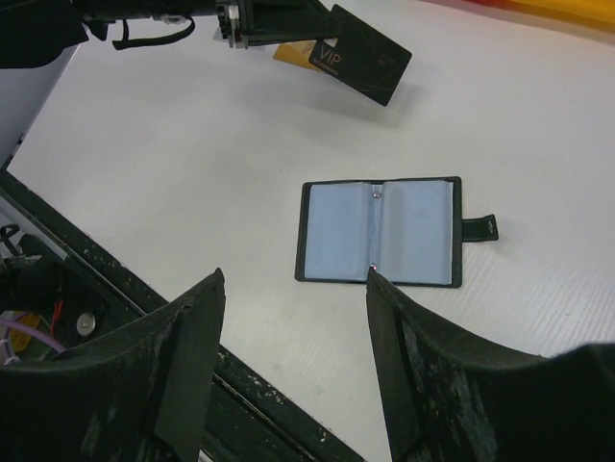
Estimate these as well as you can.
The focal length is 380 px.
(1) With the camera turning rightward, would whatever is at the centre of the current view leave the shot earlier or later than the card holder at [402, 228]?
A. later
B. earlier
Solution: B
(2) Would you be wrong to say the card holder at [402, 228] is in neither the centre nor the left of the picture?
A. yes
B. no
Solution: B
